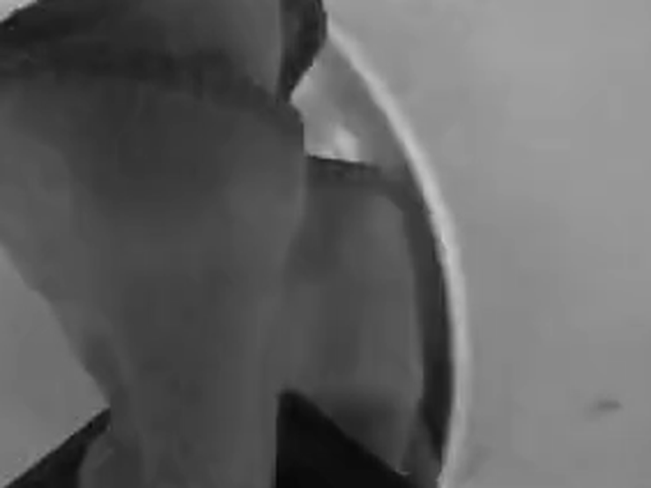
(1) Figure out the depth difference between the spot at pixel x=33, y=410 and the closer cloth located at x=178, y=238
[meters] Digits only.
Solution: 0.084
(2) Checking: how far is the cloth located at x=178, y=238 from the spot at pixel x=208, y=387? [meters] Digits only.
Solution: 0.019
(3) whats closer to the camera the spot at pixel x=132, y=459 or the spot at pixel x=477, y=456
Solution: spot at pixel x=132, y=459
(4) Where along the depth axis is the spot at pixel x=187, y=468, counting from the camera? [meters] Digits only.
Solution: 0.111
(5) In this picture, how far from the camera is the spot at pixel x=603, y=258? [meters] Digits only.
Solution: 0.211
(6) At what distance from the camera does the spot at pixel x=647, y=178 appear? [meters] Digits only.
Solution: 0.209
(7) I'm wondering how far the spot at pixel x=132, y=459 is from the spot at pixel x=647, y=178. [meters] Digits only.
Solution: 0.144
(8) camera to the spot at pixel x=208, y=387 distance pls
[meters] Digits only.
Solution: 0.113
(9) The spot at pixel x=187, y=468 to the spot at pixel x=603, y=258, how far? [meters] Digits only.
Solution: 0.131
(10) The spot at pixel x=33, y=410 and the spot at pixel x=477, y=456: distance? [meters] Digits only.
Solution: 0.101
